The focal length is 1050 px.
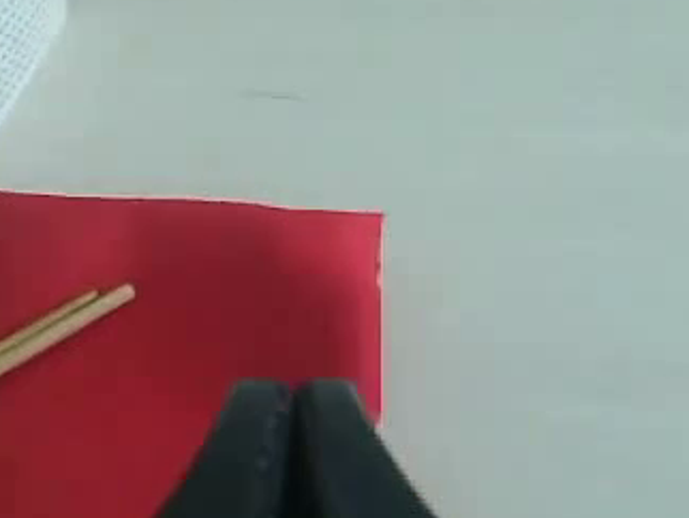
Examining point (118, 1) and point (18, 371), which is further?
point (118, 1)

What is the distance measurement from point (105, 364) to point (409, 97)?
25.4 centimetres

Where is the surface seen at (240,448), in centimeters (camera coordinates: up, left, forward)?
(-1.7, 1.0, 10.0)

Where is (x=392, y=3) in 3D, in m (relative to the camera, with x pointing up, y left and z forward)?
(0.165, -0.031, 0.672)

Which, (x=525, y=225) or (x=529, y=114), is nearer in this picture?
(x=525, y=225)

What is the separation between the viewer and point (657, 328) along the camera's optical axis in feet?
1.49

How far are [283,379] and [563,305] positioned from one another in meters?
0.13

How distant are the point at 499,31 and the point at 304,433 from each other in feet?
1.89

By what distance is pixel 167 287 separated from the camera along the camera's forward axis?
1.428 feet

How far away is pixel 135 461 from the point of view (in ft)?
1.24

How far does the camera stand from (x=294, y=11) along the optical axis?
25.81 inches

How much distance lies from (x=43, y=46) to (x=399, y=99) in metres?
0.21

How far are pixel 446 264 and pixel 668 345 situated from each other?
0.10 metres

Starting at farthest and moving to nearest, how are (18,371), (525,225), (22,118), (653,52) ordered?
(653,52), (22,118), (525,225), (18,371)

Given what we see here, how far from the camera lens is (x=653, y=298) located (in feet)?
1.54

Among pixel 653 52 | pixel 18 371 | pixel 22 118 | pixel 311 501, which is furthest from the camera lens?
pixel 653 52

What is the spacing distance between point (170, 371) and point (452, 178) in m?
0.19

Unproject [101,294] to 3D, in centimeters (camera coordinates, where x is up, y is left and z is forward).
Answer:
(-1.5, 10.0, 43.3)

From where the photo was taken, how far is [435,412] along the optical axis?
1.353 ft

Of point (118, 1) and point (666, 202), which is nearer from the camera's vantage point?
point (666, 202)

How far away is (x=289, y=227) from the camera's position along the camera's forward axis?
447mm

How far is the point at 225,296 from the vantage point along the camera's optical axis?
0.43 m

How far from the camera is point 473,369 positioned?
43.0 cm
